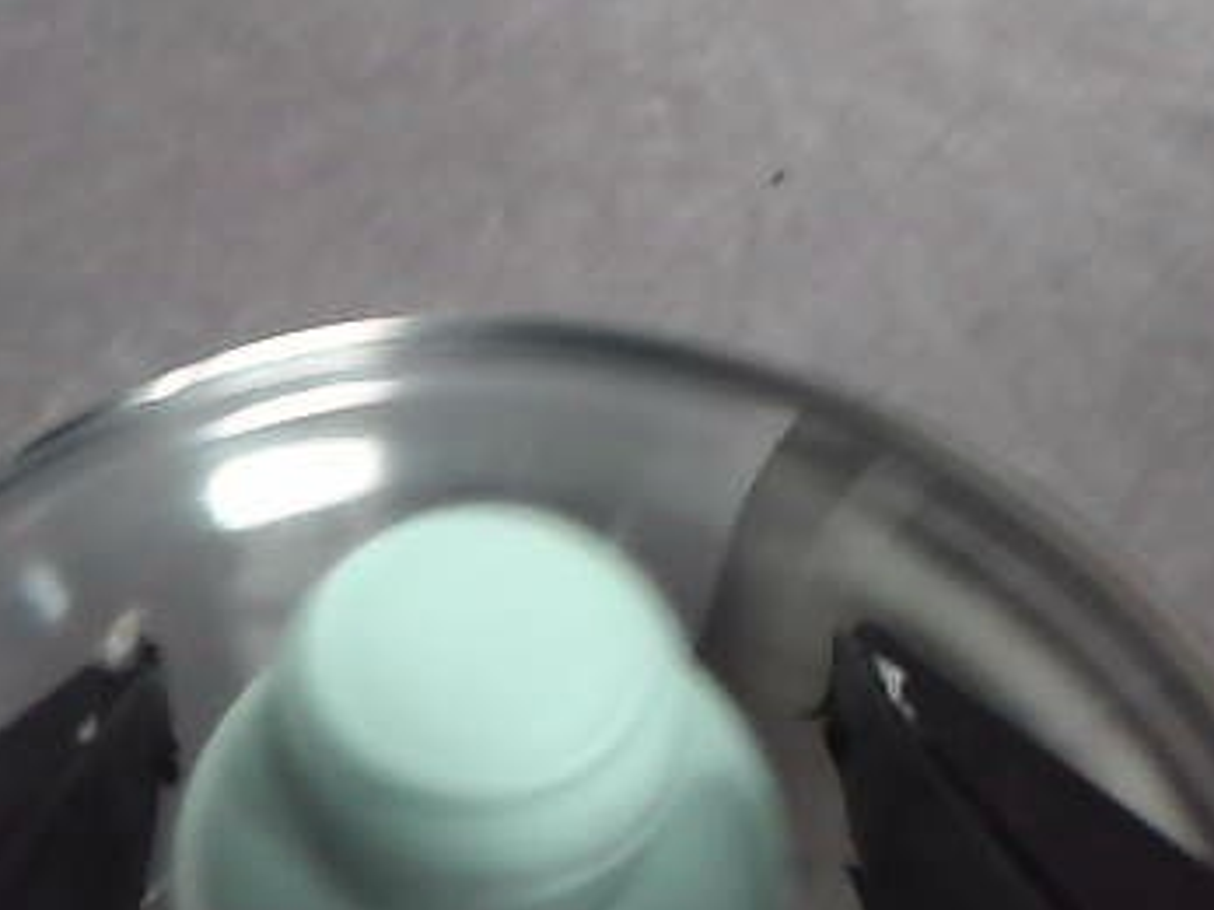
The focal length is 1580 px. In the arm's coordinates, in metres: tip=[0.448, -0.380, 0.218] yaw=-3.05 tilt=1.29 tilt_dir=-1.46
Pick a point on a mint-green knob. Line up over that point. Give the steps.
Mint-green knob: at (484, 806)
Going straight down, the gripper lands at: (514, 684)
Gap right in the image ≈ -0.001 m
Gap up in the image ≈ -0.015 m
Image right, in the arm's axes = (cos(yaw), sin(yaw)) = (cos(-3.05), sin(-3.05)) = (-0.996, -0.091)
Image up, in the arm's axes = (-sin(yaw), cos(yaw)) = (0.091, -0.996)
Move = gap right × image right + gap up × image up = -0.001 × (-0.996, -0.091) + (-0.015) × (0.091, -0.996) = (0.000, 0.015) m
Target = tip + move = (0.448, -0.380) + (0.000, 0.015) = (0.448, -0.365) m
Length of the move = √(0.000² + 0.015²) = 0.015 m
Lined up before the move (within 0.02 m)? 0.015 < 0.02, so yes
